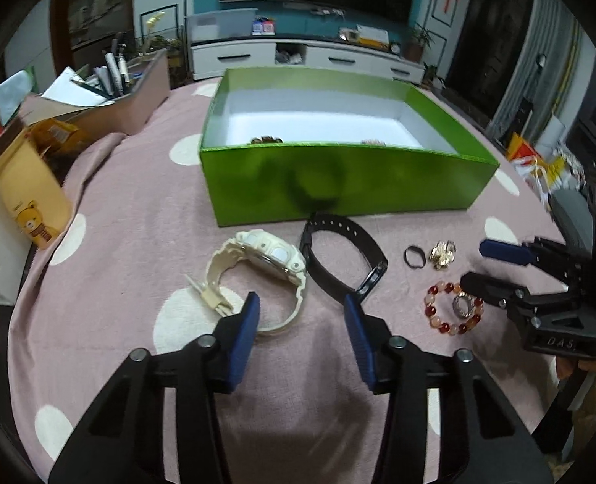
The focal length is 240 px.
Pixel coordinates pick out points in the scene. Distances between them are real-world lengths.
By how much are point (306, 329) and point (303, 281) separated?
0.125 feet

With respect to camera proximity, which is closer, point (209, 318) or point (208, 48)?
point (209, 318)

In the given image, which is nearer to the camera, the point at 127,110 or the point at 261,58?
the point at 127,110

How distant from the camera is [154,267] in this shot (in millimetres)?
155

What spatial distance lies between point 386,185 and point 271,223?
97 millimetres

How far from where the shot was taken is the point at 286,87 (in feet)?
0.88

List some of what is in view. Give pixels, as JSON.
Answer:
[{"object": "cream plastic wristwatch", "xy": [263, 270]}]

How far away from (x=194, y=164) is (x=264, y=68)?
6.12 inches

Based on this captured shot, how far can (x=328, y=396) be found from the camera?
4.70 inches

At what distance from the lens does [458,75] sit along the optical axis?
5.903ft

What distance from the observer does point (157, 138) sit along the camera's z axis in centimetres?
25.2

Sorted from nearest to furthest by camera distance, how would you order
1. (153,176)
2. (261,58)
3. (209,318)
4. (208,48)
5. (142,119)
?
(209,318) → (153,176) → (142,119) → (208,48) → (261,58)

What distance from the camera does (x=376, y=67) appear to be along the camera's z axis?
151.3 centimetres

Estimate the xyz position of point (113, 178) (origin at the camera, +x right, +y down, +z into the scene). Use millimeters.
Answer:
(-218, -74, 206)

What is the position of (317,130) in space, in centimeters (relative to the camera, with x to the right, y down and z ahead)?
(2.5, -14.2, 27.6)

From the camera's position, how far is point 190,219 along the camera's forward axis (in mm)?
183

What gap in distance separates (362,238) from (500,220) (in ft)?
0.76

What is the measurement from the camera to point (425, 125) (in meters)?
0.27
